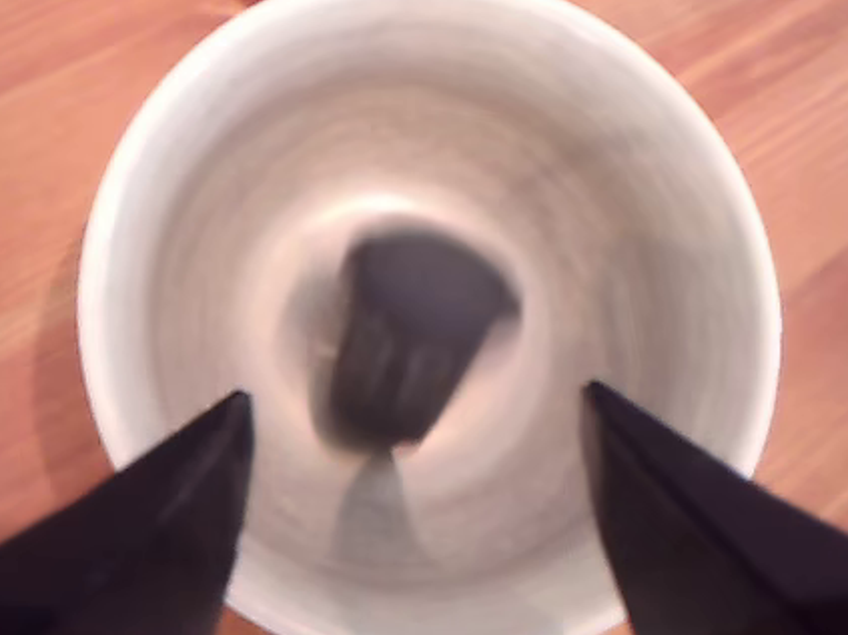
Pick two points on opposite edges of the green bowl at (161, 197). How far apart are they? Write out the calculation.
Actual size ≈ 12.3 cm
Opposite edges: (234, 610), (617, 33)
Apparent size = √((617 - 234)² + (610 - 33)²) = 693 px
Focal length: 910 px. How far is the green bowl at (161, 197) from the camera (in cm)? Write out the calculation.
Depth = focal length · actual size / apparent size = 910 · 12.3 / 693 = 16.2 cm
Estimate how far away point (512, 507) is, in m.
0.184
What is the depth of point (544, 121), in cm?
19.5
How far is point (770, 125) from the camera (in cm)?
25.2
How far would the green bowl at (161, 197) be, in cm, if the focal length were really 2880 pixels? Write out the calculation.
Depth = focal length · actual size / apparent size = 2880 · 12.3 / 693 = 51.1 cm
